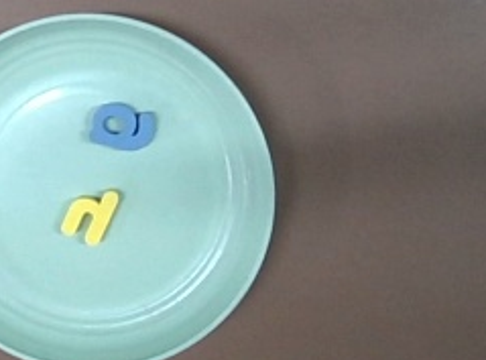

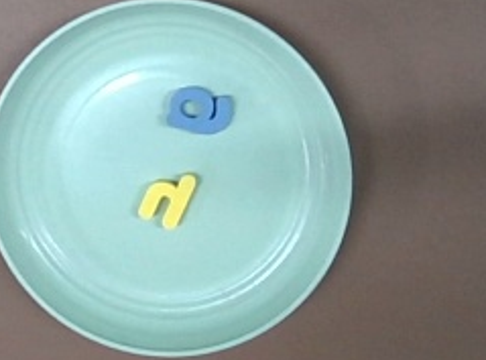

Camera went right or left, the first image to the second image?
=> left
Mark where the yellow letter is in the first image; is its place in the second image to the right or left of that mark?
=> right
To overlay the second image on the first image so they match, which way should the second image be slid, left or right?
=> left
